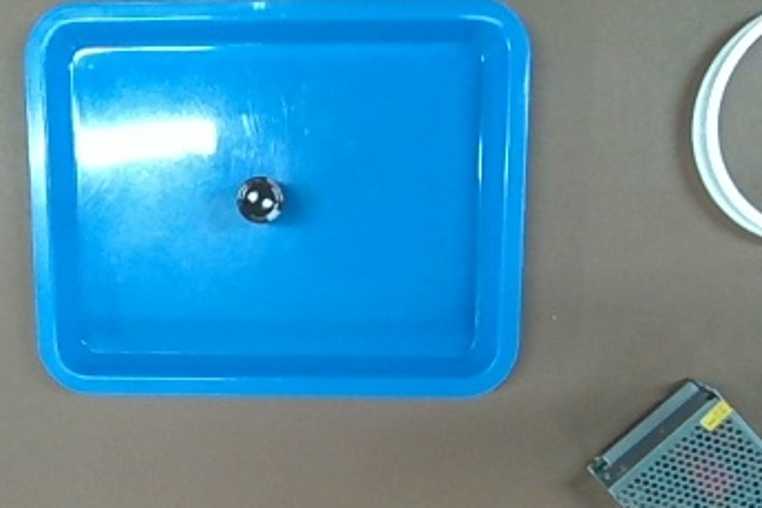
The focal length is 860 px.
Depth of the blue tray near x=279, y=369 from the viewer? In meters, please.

About 0.609 m.

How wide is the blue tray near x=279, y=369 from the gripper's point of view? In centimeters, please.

Just about 33.6 cm.

